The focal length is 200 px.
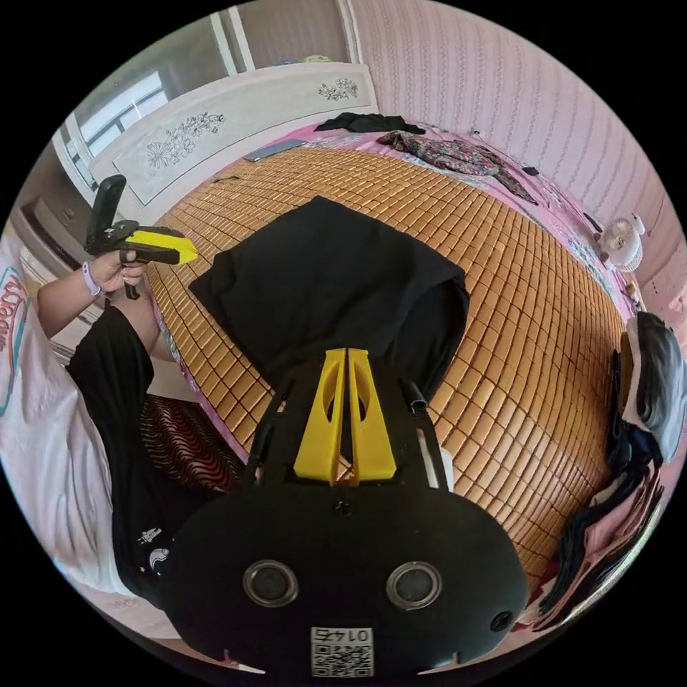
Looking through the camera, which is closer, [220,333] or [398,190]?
[220,333]

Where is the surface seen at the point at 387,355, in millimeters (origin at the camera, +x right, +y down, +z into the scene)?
(56, 7, 257)

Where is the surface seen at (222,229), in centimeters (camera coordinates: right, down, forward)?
(-31.8, -31.3, 41.0)

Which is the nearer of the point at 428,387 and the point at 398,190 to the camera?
the point at 428,387

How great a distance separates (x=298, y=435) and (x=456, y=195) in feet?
2.12

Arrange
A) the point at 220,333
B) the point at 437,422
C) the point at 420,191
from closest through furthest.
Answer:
the point at 437,422, the point at 220,333, the point at 420,191

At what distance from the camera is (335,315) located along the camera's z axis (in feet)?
0.90

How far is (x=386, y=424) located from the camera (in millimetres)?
72

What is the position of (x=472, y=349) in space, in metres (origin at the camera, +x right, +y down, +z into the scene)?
(0.183, 0.000, 0.253)

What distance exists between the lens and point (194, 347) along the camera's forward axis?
295 millimetres

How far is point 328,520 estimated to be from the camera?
0.133ft

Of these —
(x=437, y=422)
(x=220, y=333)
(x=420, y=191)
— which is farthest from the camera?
(x=420, y=191)

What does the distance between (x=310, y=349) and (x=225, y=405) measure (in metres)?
0.15

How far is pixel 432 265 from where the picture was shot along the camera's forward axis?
28.8 cm

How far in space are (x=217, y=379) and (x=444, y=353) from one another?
33.4 centimetres

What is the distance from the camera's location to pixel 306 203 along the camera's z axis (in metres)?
0.37

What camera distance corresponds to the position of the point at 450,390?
0.24 metres

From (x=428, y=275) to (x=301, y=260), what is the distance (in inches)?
8.08

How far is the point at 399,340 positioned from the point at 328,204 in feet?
1.09

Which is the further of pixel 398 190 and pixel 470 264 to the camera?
pixel 398 190

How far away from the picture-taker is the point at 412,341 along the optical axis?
0.856 feet

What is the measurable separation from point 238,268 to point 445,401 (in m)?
0.40

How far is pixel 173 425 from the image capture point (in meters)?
0.33
